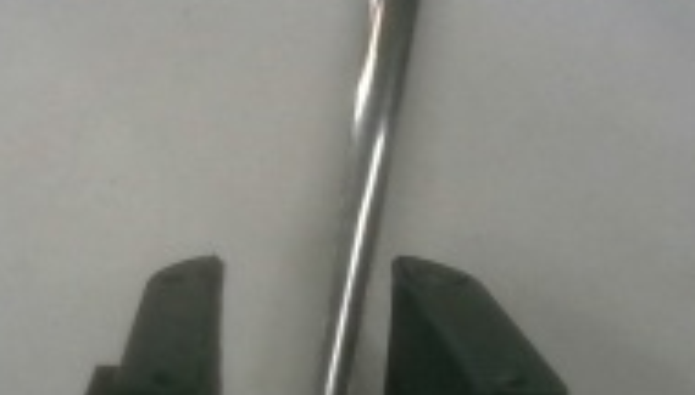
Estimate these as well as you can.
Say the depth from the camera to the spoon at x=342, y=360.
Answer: 12.5 centimeters.
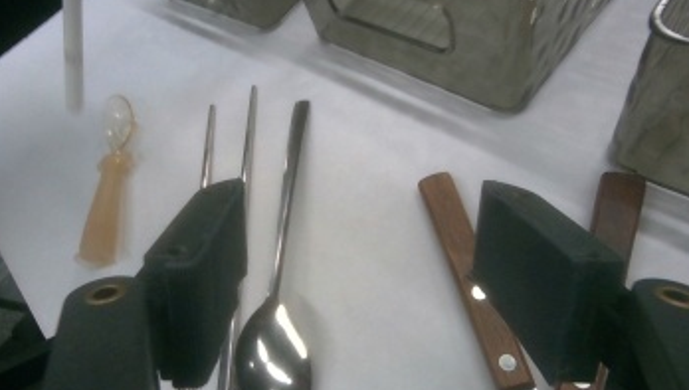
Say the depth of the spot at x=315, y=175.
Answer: 24.1 centimeters.
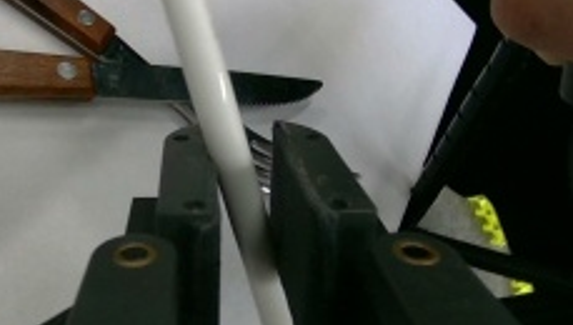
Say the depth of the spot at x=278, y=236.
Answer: 10.0 centimeters.
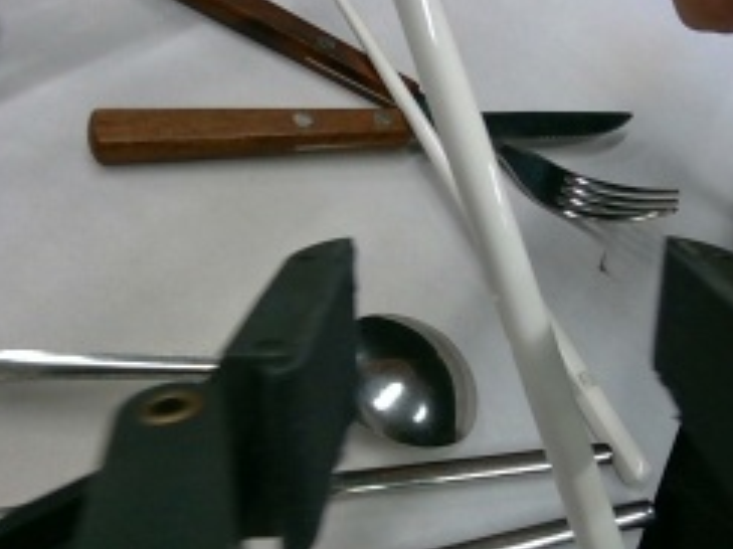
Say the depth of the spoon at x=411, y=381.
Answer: 17.2 centimeters.
